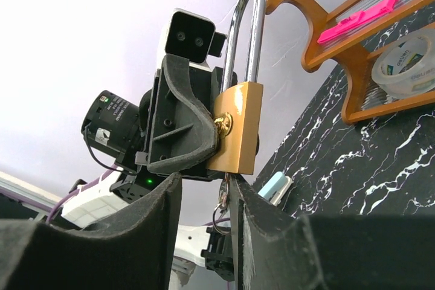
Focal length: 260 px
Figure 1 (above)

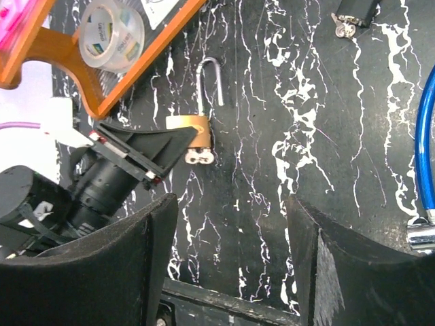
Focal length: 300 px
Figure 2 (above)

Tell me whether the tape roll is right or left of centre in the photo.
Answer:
left
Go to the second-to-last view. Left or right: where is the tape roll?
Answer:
right
